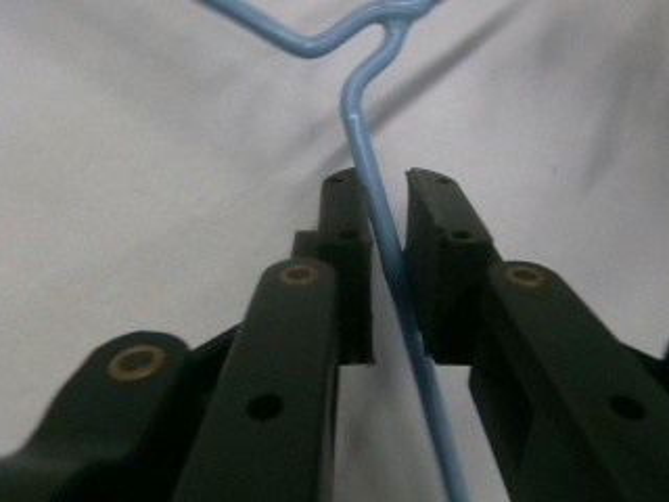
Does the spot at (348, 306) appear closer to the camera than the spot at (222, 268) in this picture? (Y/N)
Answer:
Y
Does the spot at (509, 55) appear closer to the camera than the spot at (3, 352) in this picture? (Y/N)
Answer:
N
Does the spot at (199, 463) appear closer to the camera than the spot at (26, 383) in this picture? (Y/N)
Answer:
Y
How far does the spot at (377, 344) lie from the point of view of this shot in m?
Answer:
0.110
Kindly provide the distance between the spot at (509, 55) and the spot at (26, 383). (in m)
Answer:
0.149
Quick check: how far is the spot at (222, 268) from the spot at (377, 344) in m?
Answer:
0.041
